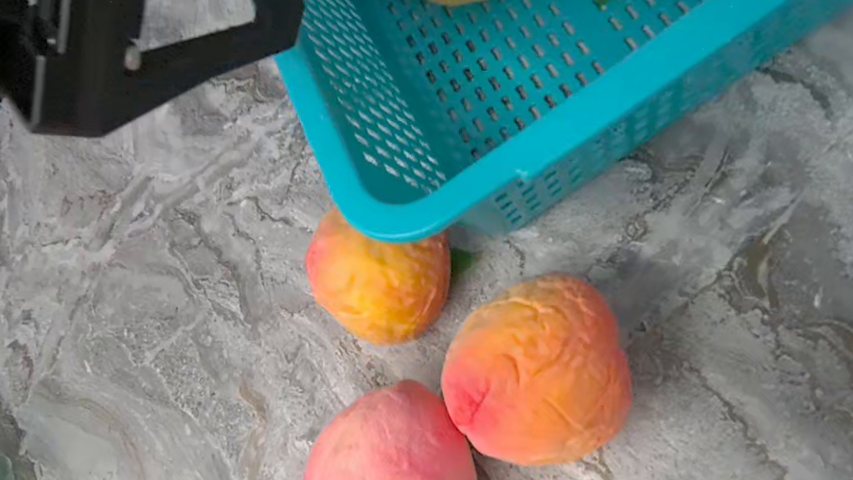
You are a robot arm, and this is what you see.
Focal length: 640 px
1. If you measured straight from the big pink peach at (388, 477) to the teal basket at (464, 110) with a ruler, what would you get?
20.3 centimetres
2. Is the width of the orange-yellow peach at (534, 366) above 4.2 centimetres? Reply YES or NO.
YES
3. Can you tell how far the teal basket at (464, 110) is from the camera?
35.2 centimetres
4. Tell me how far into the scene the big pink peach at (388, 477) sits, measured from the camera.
23.8 centimetres
